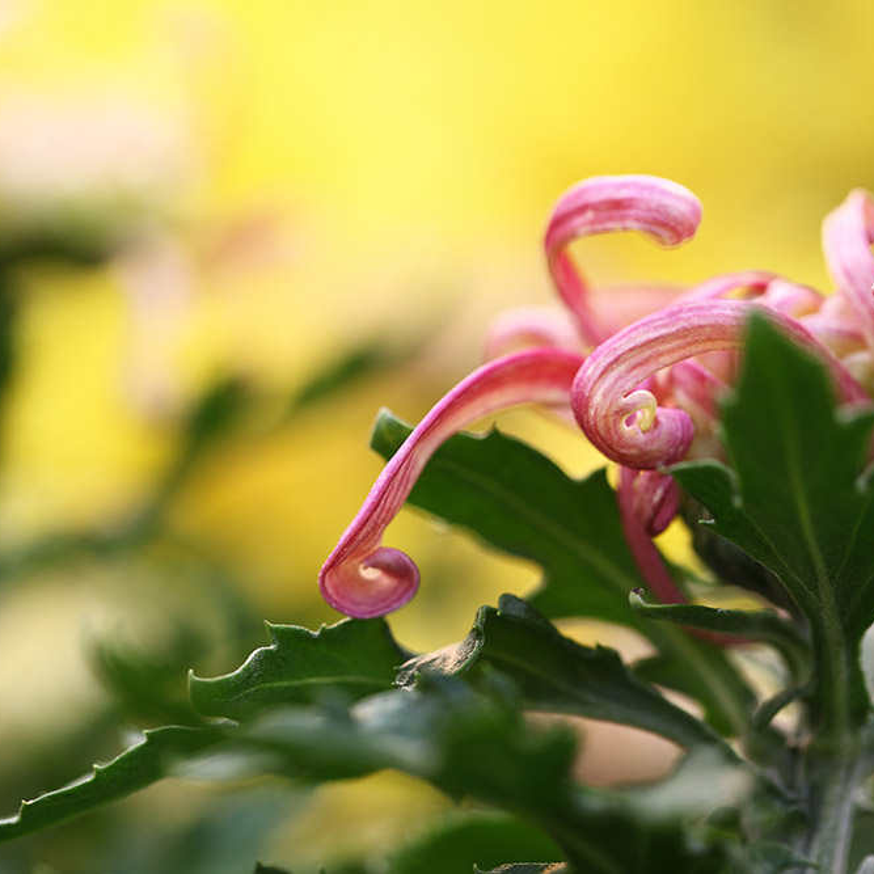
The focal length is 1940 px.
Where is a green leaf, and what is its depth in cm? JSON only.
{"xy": [809, 502], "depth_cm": 15.0}
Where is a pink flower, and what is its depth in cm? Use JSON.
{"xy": [697, 354], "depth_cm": 16.2}
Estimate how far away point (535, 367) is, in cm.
17.5
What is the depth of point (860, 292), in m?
0.17
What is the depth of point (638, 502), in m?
0.18
